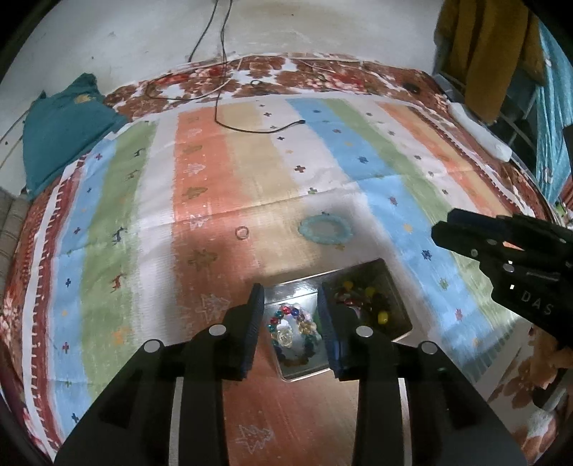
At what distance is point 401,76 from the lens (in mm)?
778

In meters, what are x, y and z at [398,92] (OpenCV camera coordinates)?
(0.481, -0.640, 0.737)

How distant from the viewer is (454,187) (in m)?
0.430

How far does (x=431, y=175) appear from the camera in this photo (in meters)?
0.439

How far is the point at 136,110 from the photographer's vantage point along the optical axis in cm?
51.1

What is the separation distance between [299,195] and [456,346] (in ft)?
1.131

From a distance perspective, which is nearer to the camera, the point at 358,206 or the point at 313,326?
the point at 313,326

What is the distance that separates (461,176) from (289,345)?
614 mm

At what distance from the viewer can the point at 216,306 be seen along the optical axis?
0.240 meters

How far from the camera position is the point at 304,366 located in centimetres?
21.4

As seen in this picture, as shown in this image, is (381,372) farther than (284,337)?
No

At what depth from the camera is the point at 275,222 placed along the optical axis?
32.3cm

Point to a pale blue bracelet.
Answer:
(325, 230)

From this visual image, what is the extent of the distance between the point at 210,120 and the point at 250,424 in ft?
1.957

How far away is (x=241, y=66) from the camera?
0.652 metres

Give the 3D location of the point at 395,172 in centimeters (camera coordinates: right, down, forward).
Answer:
(22.4, -13.7, 41.6)

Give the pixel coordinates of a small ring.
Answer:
[242, 232]

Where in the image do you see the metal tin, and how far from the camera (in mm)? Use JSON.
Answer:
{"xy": [386, 277], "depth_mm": 223}

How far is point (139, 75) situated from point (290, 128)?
2.480ft

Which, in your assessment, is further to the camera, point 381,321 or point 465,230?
point 381,321
